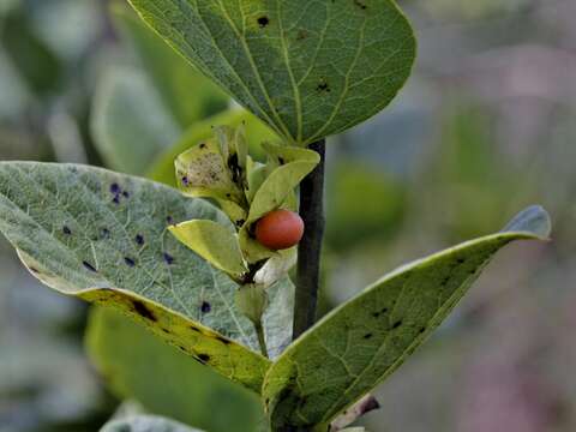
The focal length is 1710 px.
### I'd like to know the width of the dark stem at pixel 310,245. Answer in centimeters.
0.2 cm or so.

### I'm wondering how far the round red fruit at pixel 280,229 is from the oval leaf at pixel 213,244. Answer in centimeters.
Roughly 1.0 cm.

